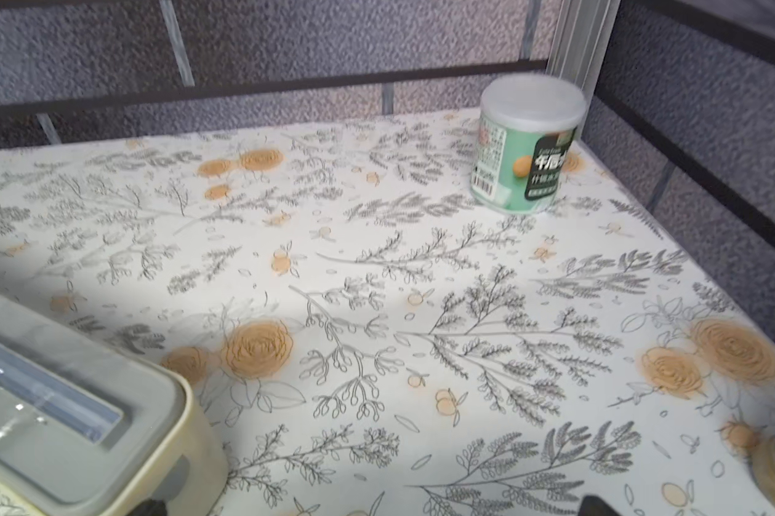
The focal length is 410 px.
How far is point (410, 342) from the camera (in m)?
0.232
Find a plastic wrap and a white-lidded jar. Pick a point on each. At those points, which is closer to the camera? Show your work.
Plastic wrap: pixel (77, 425), depth ≈ 14.0 cm
White-lidded jar: pixel (533, 107), depth ≈ 26.9 cm
Comparison: 14.0 < 26.9
Closer: plastic wrap
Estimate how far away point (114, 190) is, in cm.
34.9
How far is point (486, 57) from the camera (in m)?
0.457
